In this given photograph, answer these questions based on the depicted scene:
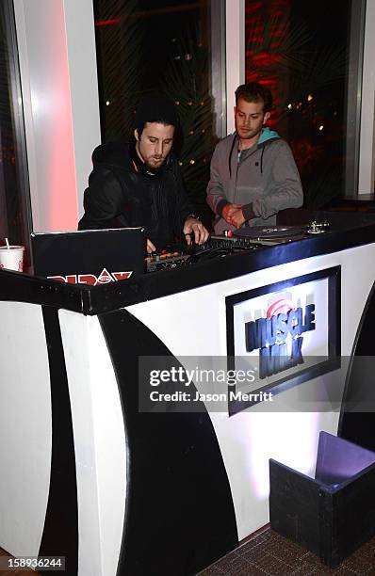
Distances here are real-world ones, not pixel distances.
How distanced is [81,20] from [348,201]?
6.55ft

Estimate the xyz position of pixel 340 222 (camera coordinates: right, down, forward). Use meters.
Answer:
(0.63, -0.27, 2.64)

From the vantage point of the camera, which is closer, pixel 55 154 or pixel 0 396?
pixel 0 396

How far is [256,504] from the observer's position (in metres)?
2.10

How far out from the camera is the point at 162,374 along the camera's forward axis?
5.72 feet

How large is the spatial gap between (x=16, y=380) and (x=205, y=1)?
348 centimetres

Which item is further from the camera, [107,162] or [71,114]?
[71,114]

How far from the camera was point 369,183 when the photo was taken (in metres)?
5.76

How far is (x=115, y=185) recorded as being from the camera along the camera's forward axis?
91.3 inches

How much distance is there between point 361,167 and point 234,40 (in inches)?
76.7

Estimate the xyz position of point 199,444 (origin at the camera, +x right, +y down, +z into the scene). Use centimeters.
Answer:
(3, 46, 186)

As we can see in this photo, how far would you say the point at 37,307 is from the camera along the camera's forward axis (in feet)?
5.60

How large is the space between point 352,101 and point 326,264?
12.7 ft

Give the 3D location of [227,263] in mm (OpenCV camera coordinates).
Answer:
(115, -72, 1832)

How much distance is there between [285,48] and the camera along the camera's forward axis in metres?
5.09

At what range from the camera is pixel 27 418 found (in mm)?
1836

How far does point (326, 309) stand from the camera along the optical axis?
87.4 inches

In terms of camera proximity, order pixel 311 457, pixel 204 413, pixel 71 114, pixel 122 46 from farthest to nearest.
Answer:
pixel 122 46
pixel 71 114
pixel 311 457
pixel 204 413

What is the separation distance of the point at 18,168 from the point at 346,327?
2195mm

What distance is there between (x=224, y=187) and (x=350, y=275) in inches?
42.3

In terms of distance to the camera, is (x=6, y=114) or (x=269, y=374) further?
(x=6, y=114)

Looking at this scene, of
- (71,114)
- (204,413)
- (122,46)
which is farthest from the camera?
(122,46)

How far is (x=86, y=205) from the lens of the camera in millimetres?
2371
